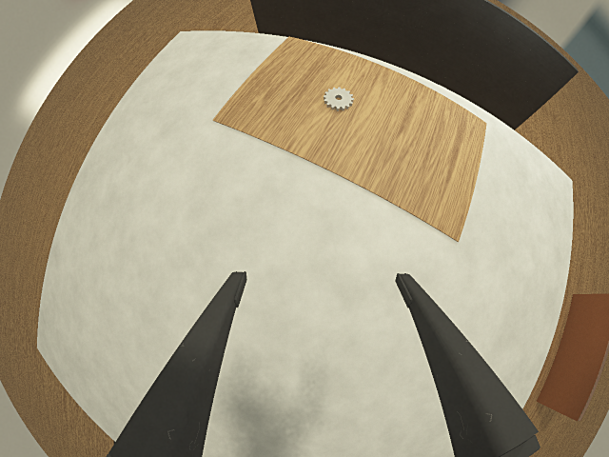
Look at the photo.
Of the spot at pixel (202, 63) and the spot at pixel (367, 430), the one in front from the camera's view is the spot at pixel (367, 430).
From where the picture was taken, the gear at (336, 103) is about 0.353 m away.
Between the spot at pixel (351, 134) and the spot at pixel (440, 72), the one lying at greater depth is the spot at pixel (440, 72).
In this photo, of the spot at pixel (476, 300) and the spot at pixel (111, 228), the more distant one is the spot at pixel (111, 228).
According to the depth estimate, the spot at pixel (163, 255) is 0.332 m from the camera.
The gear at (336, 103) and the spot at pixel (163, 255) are 0.368 m apart.
